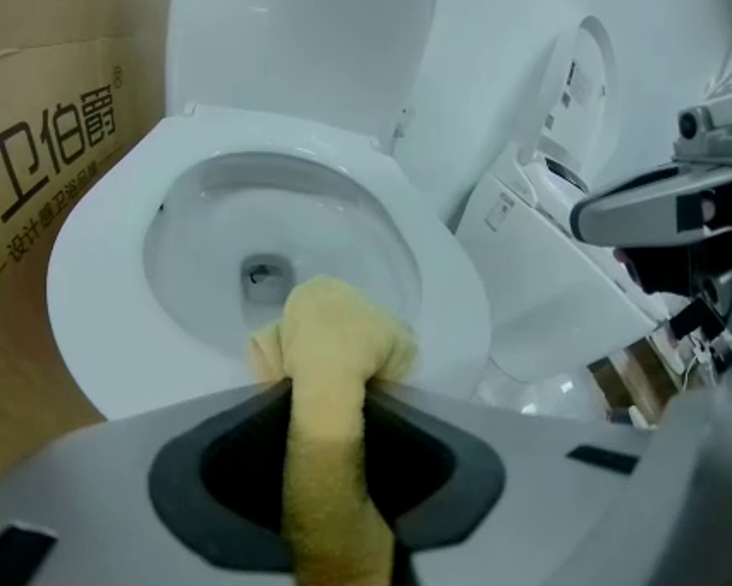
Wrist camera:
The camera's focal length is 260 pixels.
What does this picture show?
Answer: A gripper holds a yellow cloth over an open white toilet, with a cardboard box printed with Chinese characters on the left and another white toilet on the right.
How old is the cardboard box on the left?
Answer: Can't tell from the photo.
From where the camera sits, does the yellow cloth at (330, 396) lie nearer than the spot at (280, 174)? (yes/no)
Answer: Yes.
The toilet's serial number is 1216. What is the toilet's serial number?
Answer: 1216
